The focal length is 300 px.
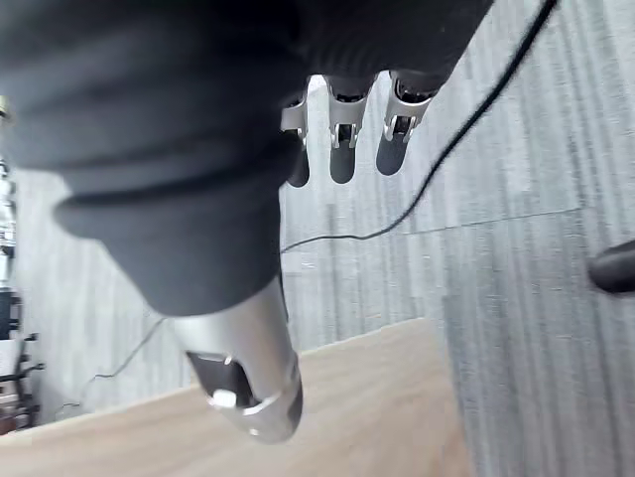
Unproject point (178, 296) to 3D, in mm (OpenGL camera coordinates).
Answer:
(-26, -9, -60)

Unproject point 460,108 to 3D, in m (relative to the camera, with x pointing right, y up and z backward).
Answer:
(0.314, 0.289, -0.620)

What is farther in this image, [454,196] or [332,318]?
[332,318]

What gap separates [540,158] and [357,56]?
62.7cm

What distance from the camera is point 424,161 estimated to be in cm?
65.4

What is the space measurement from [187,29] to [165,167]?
0.74 inches

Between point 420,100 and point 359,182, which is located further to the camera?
point 359,182

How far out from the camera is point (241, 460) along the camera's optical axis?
21.6 centimetres

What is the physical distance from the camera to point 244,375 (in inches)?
2.83

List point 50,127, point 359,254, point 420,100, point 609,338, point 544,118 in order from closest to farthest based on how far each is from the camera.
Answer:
point 50,127 < point 420,100 < point 609,338 < point 544,118 < point 359,254

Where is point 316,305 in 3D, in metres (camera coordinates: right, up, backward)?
(0.020, -0.147, -0.789)

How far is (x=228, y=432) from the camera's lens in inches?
8.45

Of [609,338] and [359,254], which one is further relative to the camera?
[359,254]

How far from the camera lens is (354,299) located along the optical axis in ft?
2.376

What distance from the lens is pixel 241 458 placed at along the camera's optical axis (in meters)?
0.216

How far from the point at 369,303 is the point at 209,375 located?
65.5cm

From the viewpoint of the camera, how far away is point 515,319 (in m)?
0.530

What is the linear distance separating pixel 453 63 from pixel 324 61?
0.036 meters

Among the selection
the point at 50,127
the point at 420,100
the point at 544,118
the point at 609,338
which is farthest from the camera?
the point at 544,118

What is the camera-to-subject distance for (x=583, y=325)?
47.6 cm

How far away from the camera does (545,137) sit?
0.530m

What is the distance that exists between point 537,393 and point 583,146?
41.9 centimetres

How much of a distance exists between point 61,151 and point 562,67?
0.749 m
